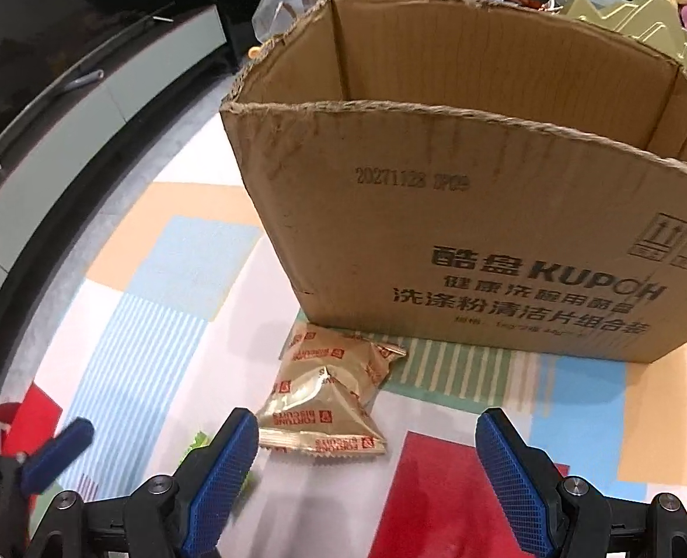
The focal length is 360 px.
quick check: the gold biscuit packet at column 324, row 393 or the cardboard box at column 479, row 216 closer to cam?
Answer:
cardboard box
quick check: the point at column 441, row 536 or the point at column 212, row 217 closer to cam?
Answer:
point at column 441, row 536
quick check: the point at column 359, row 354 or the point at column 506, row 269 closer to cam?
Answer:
point at column 506, row 269
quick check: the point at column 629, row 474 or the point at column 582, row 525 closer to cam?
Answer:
point at column 582, row 525
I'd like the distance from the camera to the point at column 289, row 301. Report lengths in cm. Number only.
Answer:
23.5
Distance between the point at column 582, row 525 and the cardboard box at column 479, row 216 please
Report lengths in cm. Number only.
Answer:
9.2
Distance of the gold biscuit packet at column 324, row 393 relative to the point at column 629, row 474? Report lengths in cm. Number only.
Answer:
18.7
